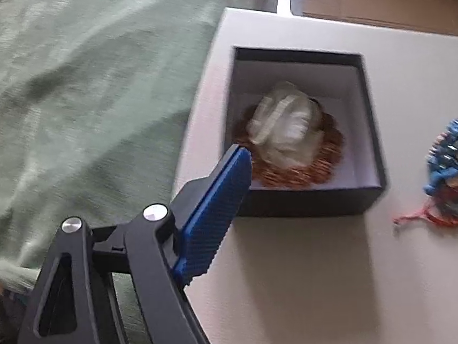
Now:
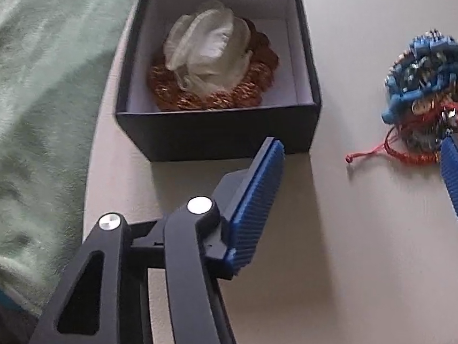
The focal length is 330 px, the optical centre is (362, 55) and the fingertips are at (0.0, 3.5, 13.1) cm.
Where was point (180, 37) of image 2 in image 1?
[266, 118]
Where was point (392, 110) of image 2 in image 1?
[433, 184]
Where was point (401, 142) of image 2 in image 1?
[436, 208]
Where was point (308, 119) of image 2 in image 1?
[374, 195]
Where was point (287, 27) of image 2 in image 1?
[348, 107]
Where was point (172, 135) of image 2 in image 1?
[261, 206]
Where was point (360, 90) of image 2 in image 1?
[404, 163]
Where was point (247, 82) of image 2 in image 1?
[322, 160]
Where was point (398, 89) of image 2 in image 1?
[437, 166]
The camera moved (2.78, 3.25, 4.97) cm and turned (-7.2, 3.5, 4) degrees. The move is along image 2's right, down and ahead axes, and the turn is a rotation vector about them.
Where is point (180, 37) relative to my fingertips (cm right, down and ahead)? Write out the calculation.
Same point in image 1: (266, 118)
Lens distortion: too large to triangulate
Depth by eye ≈ 17.7 cm
Right of the camera ≈ -11.0 cm
Down from the camera ≈ -1.1 cm
From the fingertips = (right, down, depth) − fingertips = (-11.0, -1.1, 17.7) − (0.0, 3.5, 13.1) = (-11.0, -4.6, 4.6) cm
Is that point where the fingertips would close? no
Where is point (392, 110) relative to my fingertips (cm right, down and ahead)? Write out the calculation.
Same point in image 1: (433, 184)
Lens distortion: too large to triangulate
Depth by eye ≈ 21.1 cm
Right of the camera = (x − centre x) × depth ÷ focal length = (392 − 362) × 21.1 ÷ 330 = 1.9 cm
Down from the camera = (y − centre y) × depth ÷ focal length = (110 − 55) × 21.1 ÷ 330 = 3.5 cm
From the fingertips = (right, down, depth) − fingertips = (1.9, 3.5, 21.1) − (0.0, 3.5, 13.1) = (1.9, 0.0, 8.0) cm
Is that point where the fingertips would close? no
